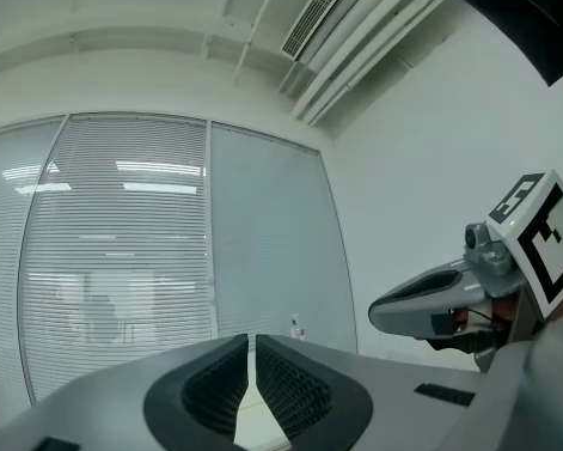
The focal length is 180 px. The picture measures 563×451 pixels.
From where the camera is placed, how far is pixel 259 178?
1.36m

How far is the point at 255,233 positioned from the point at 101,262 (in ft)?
2.96

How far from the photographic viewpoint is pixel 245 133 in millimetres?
1490

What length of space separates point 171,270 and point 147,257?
5.72 inches

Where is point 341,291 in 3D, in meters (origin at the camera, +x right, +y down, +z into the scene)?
(0.490, 0.514, 1.381)

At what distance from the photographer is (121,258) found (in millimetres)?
684

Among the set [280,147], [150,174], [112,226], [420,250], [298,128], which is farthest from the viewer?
[298,128]

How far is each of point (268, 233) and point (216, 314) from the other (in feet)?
1.99

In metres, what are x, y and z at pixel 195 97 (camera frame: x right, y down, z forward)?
(-0.717, -1.176, 1.359)

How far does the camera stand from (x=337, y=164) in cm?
183.6

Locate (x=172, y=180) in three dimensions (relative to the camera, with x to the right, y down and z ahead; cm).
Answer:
(-66.1, -30.1, 99.5)

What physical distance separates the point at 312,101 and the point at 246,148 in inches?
40.83

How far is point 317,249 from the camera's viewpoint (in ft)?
4.59

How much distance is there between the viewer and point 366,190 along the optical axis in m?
1.53

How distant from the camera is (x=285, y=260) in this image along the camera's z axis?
3.946ft

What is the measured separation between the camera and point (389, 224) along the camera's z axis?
4.338 ft

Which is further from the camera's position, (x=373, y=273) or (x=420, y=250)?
(x=373, y=273)

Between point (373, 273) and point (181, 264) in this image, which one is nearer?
point (181, 264)

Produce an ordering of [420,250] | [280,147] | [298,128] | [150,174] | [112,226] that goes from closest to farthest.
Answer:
[112,226] < [150,174] < [420,250] < [280,147] < [298,128]

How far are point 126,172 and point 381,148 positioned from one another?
189.9cm

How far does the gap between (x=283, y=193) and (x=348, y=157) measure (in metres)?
0.82

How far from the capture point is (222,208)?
1.10 metres

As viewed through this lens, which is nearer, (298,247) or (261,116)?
(298,247)
